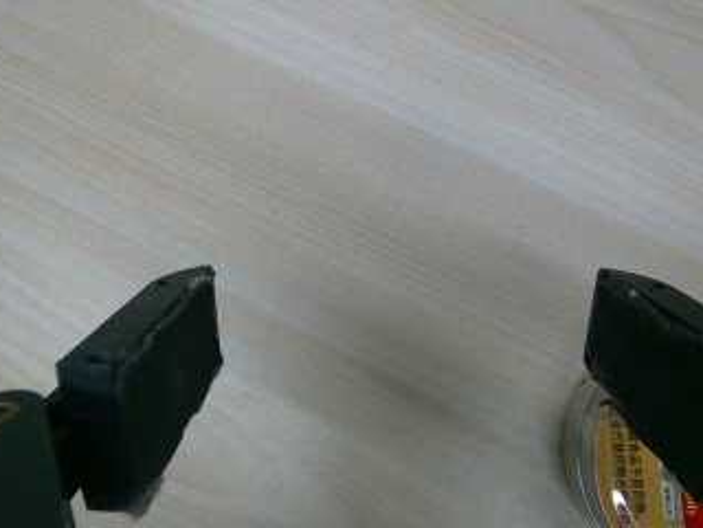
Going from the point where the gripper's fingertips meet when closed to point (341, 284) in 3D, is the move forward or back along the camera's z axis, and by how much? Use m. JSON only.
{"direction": "forward", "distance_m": 0.051}

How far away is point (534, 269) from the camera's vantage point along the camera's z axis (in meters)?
0.160

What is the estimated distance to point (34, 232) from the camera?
173 mm

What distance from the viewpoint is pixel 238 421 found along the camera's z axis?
15.8 cm

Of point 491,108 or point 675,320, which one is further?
point 491,108

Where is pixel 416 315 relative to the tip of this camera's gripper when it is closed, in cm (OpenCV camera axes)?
(1.1, 1.1, 4.8)

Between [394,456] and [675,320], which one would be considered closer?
[675,320]

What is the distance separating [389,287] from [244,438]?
6.9 centimetres

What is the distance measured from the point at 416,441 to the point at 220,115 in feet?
0.435

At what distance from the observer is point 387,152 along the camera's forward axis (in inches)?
6.67

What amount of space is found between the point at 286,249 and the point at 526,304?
83mm

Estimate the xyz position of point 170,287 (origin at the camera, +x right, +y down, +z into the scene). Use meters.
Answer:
(-0.032, 0.004, 0.085)

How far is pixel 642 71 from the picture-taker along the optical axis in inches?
6.63

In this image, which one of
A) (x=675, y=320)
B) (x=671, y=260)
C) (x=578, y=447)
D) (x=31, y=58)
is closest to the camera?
(x=675, y=320)

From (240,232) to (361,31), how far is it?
8.7 cm

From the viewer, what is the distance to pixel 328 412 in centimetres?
15.7

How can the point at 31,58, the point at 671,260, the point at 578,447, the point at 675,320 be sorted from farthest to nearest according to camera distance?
the point at 31,58
the point at 671,260
the point at 578,447
the point at 675,320

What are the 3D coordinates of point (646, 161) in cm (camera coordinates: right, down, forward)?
(10.3, -3.6, 16.3)

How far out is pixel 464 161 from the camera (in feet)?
0.549

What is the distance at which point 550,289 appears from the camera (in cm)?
15.9

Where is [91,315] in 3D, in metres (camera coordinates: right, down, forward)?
(-0.090, 0.018, 0.167)

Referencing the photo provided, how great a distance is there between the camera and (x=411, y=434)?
15.4 centimetres

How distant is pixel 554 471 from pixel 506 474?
0.015 m

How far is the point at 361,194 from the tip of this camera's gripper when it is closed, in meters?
0.064

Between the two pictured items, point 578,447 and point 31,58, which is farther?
point 31,58

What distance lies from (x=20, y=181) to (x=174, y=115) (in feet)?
0.200

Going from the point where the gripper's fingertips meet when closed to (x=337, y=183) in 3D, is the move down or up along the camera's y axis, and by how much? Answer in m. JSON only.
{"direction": "up", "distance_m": 0.035}
